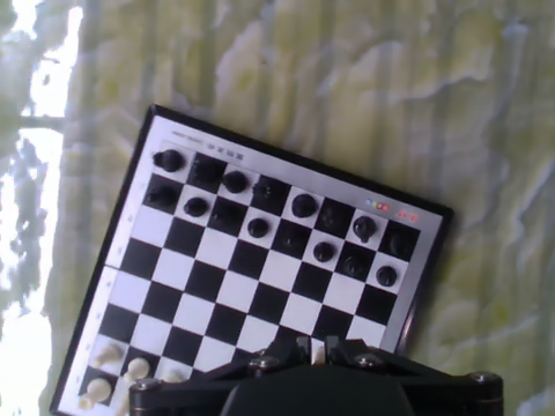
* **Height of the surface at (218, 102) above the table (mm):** 0
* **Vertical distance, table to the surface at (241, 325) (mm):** 16
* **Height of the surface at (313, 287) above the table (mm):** 15
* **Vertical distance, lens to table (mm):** 353
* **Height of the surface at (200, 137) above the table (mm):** 16
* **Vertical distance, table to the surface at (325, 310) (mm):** 15
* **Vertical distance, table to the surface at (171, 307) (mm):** 17
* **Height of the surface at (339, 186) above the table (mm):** 15
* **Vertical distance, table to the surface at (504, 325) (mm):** 0
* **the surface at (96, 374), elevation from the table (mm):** 17
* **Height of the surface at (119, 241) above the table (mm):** 15
